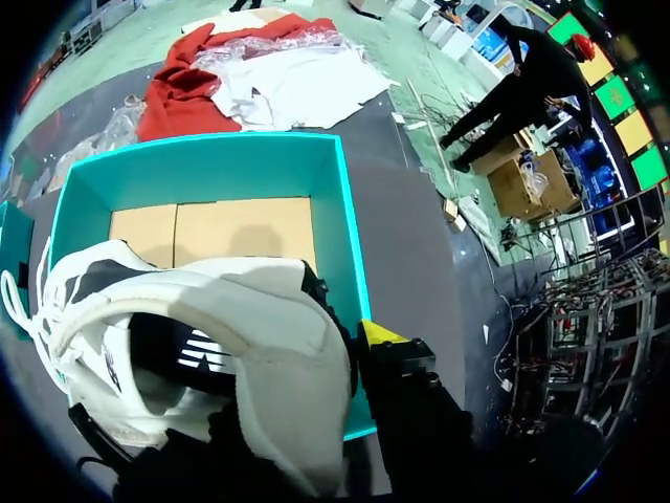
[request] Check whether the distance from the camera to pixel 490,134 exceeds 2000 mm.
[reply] No
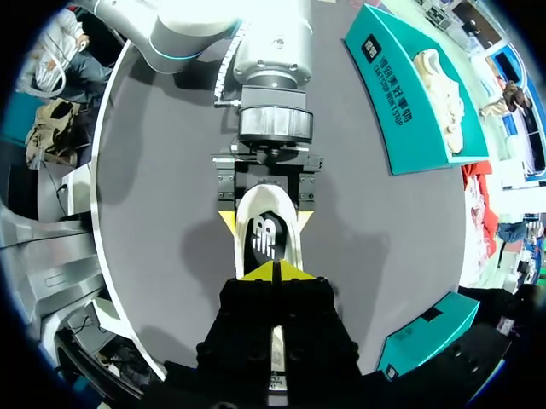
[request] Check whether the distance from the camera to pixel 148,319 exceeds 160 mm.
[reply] Yes
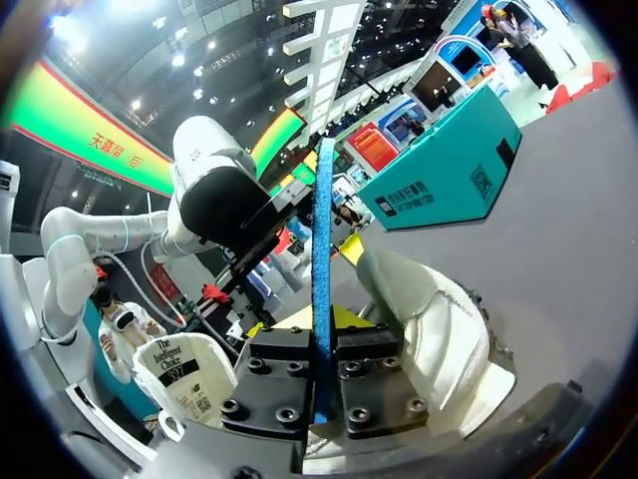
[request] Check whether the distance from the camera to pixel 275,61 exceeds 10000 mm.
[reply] No
